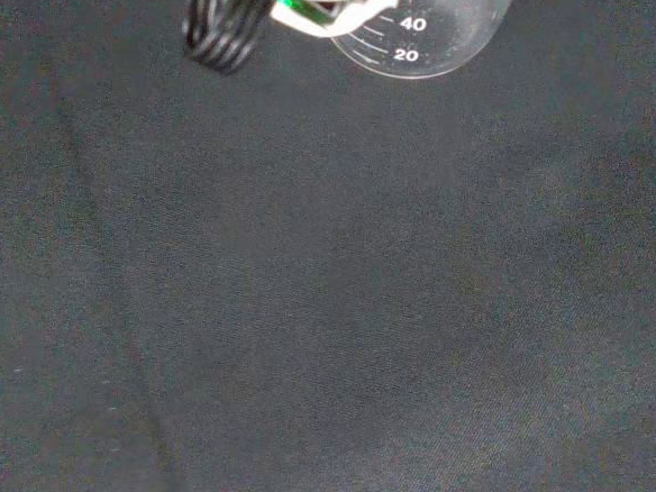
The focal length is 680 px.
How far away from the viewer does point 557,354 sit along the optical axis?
0.227 m

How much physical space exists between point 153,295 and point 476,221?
115mm

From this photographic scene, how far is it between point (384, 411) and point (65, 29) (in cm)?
18.6

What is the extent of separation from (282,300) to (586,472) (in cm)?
11.0

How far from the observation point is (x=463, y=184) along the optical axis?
0.807 feet

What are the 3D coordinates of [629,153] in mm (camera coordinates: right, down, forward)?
(109, -34, 249)

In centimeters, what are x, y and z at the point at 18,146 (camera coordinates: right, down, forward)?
(-11.2, -3.6, 25.0)

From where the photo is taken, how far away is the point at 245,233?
0.240m

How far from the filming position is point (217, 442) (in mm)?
219

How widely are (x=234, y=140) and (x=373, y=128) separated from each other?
0.051m

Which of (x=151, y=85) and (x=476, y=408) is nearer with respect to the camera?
(x=476, y=408)

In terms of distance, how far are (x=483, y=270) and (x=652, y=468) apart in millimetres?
80

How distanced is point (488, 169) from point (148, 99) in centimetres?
12.7

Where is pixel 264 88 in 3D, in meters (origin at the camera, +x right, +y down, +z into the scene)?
(-0.024, -0.059, 0.258)

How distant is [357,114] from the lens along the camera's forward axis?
0.254 metres

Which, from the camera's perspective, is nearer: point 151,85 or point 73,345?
point 73,345

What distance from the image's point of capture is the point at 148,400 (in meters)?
0.223

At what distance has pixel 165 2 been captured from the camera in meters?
0.269

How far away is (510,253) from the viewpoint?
9.37 inches

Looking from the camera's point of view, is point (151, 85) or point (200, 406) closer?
point (200, 406)

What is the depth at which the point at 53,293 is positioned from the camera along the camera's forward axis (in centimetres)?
23.4
